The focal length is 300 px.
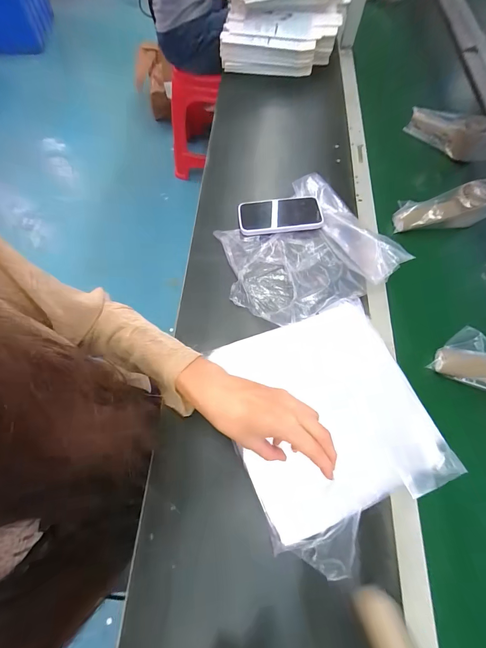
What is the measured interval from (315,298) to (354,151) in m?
0.385

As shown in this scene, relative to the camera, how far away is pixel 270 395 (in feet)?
0.969

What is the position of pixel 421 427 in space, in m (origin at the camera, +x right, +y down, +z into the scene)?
(0.230, 0.134, 0.386)

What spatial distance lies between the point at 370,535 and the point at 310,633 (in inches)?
5.82

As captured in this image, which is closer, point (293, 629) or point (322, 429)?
point (322, 429)

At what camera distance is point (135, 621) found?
0.370 m

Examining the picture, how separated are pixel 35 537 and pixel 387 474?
1.204 ft

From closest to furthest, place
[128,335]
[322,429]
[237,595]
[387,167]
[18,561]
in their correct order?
[18,561] < [322,429] < [128,335] < [237,595] < [387,167]

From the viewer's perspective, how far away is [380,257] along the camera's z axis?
18.22 inches

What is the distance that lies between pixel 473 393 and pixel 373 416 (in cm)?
21.3

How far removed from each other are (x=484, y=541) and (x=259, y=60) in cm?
102.4

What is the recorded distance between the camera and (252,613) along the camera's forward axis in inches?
15.10

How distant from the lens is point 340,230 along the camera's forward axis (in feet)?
1.719

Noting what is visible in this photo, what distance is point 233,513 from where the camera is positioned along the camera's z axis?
46.6cm

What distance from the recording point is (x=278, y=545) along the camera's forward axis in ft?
1.114

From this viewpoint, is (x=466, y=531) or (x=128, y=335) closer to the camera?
(x=128, y=335)

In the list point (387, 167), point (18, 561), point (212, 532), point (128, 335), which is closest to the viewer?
point (18, 561)

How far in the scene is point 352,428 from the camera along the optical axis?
1.342ft

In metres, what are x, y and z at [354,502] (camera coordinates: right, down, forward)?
(0.136, 0.219, 0.364)

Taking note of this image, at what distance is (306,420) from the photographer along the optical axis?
29.4 cm

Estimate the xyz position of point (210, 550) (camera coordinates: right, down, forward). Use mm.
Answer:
(-47, 332, 438)

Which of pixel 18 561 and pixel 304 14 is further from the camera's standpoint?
pixel 304 14

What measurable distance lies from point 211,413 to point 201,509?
26.7cm
